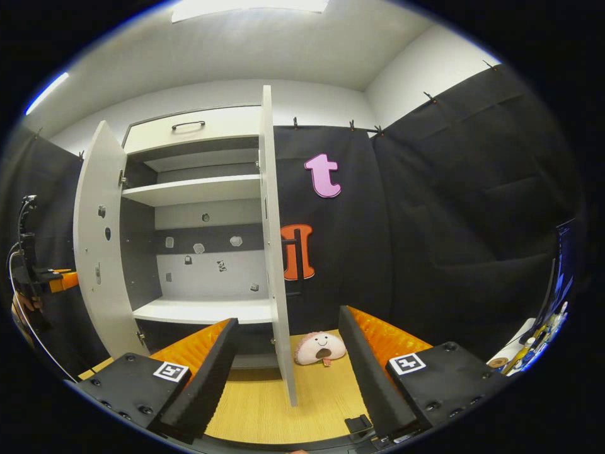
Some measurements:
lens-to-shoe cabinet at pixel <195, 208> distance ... 747 mm
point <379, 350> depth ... 85 mm
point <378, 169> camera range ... 1091 mm
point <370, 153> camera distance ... 1095 mm
